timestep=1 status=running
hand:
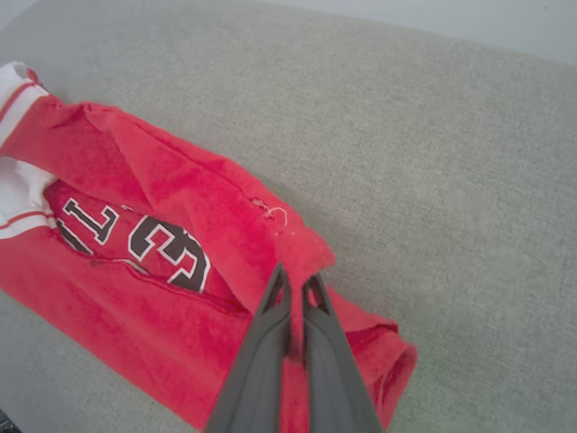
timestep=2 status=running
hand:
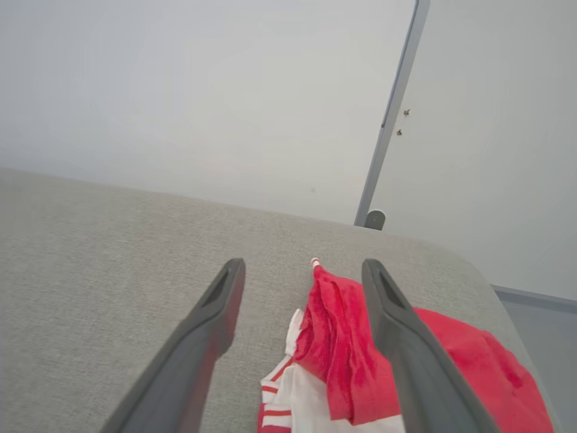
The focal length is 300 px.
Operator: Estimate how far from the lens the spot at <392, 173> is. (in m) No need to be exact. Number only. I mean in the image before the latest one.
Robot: 0.22
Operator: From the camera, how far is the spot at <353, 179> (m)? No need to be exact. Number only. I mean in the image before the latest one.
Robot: 0.22
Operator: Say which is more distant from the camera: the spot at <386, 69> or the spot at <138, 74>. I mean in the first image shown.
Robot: spot at <138, 74>
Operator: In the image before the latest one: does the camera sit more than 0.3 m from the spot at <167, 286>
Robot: No
